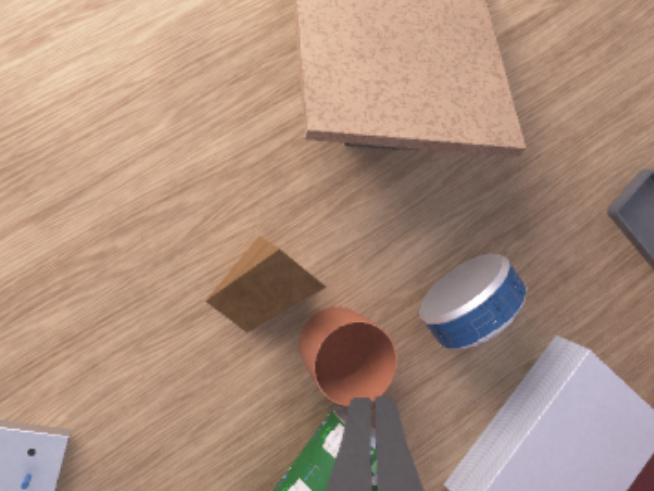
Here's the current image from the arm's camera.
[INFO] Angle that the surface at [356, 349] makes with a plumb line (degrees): 90
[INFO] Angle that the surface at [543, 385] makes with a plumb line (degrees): 0
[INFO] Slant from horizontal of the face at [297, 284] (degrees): 54
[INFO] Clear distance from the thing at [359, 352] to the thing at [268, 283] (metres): 0.031
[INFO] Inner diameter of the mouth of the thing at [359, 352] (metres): 0.062
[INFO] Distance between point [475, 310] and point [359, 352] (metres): 0.113
